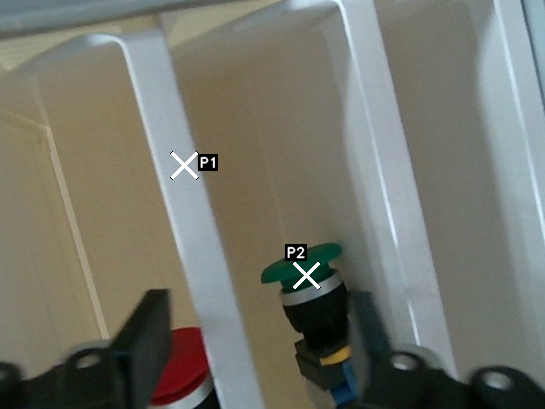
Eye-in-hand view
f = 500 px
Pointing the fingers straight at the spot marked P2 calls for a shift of 0.7 inches right and 0.1 inches up.
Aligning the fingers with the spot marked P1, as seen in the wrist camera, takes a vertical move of 2.3 inches up.
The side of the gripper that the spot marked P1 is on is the left.
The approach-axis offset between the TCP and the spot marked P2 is 1.8 inches.
